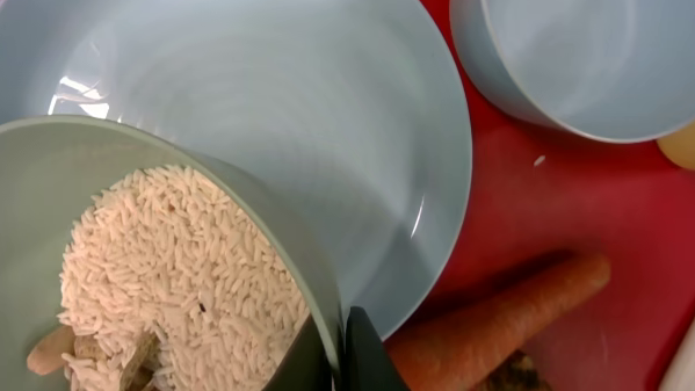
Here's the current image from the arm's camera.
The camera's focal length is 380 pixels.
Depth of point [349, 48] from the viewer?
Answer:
161 mm
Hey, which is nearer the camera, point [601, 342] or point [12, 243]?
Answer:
Point [12, 243]
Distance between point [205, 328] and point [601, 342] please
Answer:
206 mm
